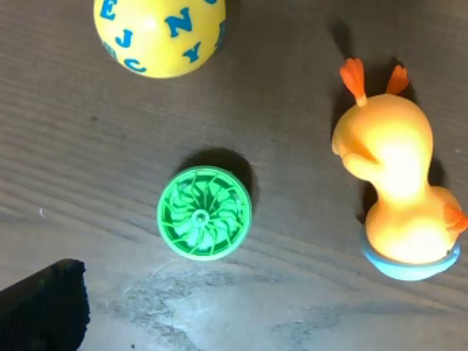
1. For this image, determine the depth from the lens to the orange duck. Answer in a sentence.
The distance from the camera to the orange duck comes out to 9.0 inches.
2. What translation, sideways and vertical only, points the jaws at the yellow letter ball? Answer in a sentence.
The sideways and vertical offset from the gripper's axis to the yellow letter ball is 2.4 inches to the left and 1.2 inches up.
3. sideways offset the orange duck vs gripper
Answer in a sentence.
The lateral offset of the orange duck from the gripper fingertips is 2.3 inches to the right.
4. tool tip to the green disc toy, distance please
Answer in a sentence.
The green disc toy is located 6.0 inches from the end effector's fingertips.
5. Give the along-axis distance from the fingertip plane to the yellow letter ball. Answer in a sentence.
The along-axis distance from the fingertips to the yellow letter ball works out to 5.3 inches.
